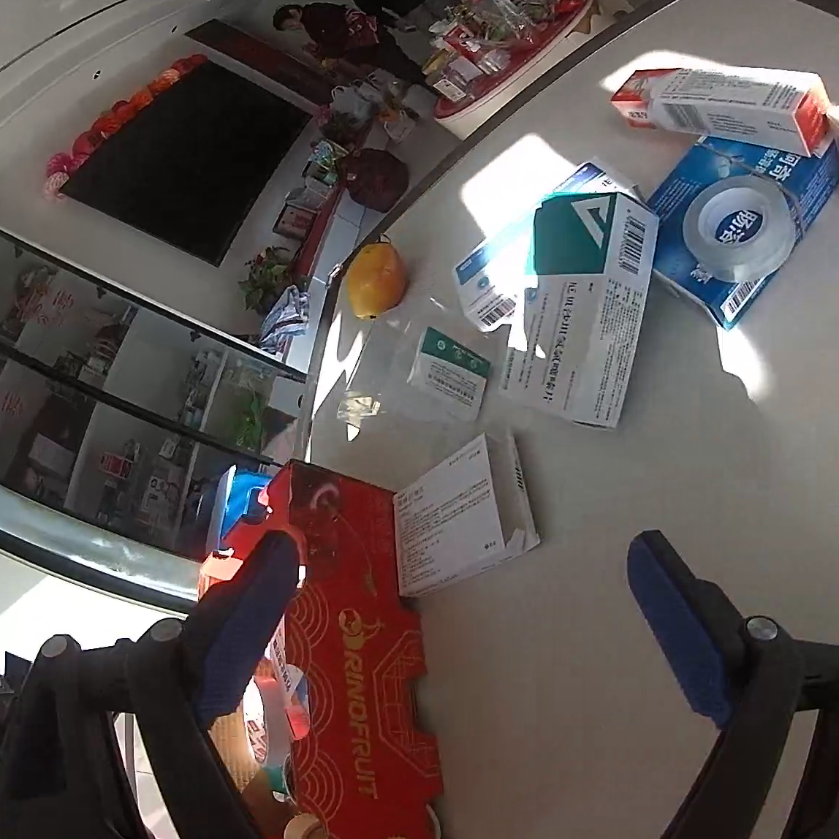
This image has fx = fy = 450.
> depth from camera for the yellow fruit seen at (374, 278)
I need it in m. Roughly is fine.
About 0.40 m
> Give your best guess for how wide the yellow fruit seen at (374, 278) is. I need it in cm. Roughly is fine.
About 6 cm
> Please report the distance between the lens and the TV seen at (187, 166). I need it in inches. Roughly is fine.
About 76 in
